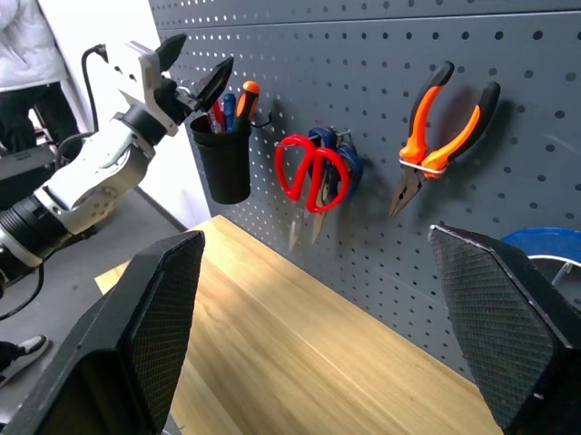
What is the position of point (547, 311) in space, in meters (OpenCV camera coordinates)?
(0.046, 0.017, 0.062)

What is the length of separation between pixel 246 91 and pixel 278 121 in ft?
0.232

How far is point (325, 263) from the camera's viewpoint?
23.23 inches

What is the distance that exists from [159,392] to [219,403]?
17.19 inches

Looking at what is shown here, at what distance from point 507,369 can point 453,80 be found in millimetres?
279

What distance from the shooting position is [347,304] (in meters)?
0.556

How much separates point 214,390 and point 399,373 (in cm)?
24.1

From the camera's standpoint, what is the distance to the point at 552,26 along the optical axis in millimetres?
230

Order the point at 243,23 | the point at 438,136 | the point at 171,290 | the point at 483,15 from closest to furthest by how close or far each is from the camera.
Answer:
the point at 171,290, the point at 483,15, the point at 438,136, the point at 243,23

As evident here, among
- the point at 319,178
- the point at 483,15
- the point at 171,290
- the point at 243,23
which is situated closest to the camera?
the point at 171,290

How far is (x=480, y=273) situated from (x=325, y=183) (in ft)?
1.071

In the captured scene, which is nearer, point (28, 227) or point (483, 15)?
point (483, 15)

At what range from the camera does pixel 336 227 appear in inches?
20.96

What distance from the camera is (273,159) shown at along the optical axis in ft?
1.869

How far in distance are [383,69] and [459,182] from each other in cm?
12.9

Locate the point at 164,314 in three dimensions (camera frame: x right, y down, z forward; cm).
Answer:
(-2.5, 2.0, 7.3)

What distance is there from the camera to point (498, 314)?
2.85 inches

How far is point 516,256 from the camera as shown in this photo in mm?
76

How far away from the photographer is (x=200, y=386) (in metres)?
0.477

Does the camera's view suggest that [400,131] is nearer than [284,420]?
Yes

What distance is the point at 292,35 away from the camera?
16.13 inches

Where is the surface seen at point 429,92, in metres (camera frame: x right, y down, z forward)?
(0.117, -0.101, 0.288)

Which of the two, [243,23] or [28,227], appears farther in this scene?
[243,23]
